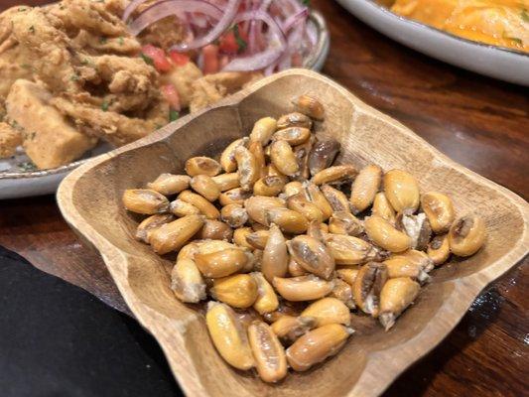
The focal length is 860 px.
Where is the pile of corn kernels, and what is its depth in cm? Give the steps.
Location: (296, 241)
Edge pixels: (138, 235), (477, 247)
Span in pixels = √((477 - 138)² + (247 - 235)²) = 339 px
Physical span ≈ 9.1 cm
Depth = focal length · physical span / span in pixels = 860 · 9.1 / 339 = 23.1 cm
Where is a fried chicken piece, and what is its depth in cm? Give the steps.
Location: (112, 121)
Edge pixels: (52, 102), (166, 123)
Span in pixels = √((166 - 52)² + (123 - 102)²) = 116 px
Physical span ≈ 3.8 cm
Depth = focal length · physical span / span in pixels = 860 · 3.8 / 116 = 28.2 cm
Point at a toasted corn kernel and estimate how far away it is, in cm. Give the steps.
Location: (228, 335)
Edge pixels: (210, 302), (247, 369)
Span in pixels = √((247 - 210)² + (369 - 302)²) = 77 px
Physical span ≈ 1.9 cm
Depth = focal length · physical span / span in pixels = 860 · 1.9 / 77 = 21.2 cm
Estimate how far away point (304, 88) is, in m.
0.264
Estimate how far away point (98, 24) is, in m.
0.298
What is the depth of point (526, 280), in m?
0.253
